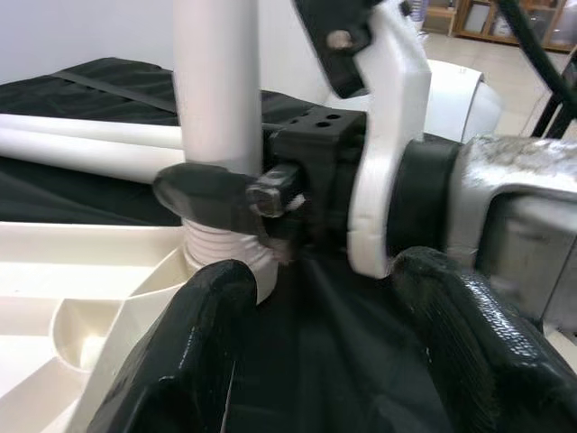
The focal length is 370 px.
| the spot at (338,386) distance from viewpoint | 17.0 cm |
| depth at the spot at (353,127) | 13.2 cm |
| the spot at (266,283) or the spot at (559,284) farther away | the spot at (266,283) |
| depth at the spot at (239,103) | 14.6 cm |
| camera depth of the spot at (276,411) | 15.8 cm |
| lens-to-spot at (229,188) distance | 13.7 cm |
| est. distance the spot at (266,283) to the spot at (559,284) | 12.7 cm |
